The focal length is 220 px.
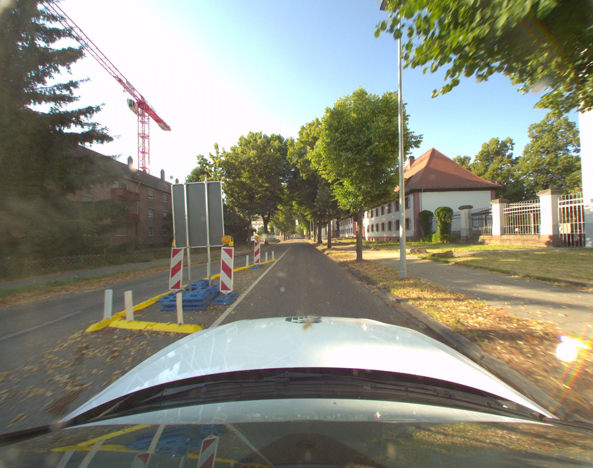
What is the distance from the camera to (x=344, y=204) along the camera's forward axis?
37.9 ft

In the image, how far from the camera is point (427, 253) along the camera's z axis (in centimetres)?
1382

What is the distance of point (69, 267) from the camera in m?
10.2

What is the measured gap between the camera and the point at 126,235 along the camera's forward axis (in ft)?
92.3

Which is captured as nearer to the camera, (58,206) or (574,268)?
(574,268)

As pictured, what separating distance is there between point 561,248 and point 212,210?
18407 mm

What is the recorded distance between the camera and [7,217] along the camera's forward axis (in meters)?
9.63

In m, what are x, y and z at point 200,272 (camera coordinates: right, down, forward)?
(-4.40, 1.74, 9.73)

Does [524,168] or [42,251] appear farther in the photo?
[524,168]

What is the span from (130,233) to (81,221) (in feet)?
62.3

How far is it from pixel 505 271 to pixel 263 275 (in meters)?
8.03

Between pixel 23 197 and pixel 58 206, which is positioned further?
pixel 58 206

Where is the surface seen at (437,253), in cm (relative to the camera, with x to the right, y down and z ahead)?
(844, 125, 1370)

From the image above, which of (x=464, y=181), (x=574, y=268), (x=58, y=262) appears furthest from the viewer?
(x=464, y=181)

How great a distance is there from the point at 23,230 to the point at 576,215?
2857 centimetres

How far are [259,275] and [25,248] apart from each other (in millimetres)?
10067

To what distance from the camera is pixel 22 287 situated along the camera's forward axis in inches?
288

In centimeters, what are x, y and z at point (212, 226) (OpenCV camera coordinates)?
(-226, -15, 571)

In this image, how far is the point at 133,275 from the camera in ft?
29.9

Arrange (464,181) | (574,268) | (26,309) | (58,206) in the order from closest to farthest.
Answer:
1. (26,309)
2. (574,268)
3. (58,206)
4. (464,181)

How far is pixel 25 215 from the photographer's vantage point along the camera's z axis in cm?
1051

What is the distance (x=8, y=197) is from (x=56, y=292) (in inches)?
289

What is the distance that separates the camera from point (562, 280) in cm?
538
